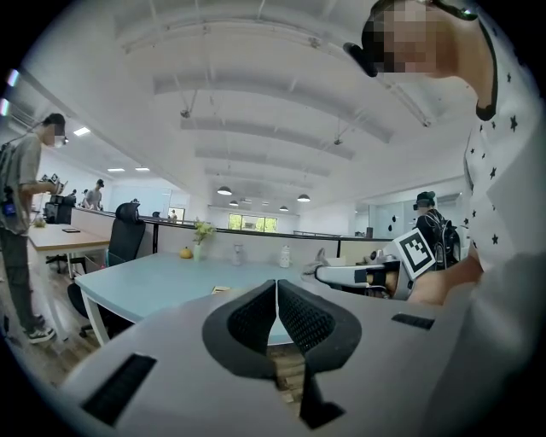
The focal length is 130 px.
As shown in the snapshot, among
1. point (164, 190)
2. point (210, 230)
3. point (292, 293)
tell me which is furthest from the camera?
point (164, 190)

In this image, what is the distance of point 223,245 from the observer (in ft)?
3.337

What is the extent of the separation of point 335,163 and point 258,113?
311.8cm

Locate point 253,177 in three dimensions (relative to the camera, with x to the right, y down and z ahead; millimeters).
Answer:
(-852, -1734, 5450)

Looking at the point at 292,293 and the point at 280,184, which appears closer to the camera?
the point at 292,293

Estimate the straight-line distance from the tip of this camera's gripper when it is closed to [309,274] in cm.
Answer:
10.8

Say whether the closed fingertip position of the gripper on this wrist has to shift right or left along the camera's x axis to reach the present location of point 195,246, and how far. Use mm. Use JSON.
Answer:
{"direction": "left", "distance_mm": 580}

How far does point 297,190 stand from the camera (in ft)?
19.792

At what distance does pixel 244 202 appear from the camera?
19.006 ft

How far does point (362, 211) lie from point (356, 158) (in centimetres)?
212.5

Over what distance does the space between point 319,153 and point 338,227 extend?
2.715m

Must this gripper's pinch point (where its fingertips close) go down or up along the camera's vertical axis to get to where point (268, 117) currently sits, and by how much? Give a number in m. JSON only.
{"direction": "up", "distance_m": 2.464}

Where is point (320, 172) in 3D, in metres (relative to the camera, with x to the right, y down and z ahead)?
(1.892, -1.802, 4.856)

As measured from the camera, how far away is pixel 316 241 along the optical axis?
118.8 cm

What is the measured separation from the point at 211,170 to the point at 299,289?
5.923 meters

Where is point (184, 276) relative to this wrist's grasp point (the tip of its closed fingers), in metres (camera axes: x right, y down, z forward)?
(-0.483, 0.262, 0.466)

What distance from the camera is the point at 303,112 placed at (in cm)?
234.3

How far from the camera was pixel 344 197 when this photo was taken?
434.1 cm

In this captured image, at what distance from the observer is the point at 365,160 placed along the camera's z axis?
351.3cm

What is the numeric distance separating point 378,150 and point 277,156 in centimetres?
325.8

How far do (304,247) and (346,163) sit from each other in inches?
170.37

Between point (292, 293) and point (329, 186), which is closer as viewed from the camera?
point (292, 293)

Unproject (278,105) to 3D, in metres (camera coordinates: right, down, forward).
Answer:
(0.112, -2.400, 2.235)

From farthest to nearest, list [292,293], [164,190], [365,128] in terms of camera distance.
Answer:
[164,190]
[365,128]
[292,293]

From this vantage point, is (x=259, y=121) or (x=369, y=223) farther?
(x=369, y=223)

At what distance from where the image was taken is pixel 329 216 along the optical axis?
4903 mm

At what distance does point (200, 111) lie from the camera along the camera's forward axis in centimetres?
230.3
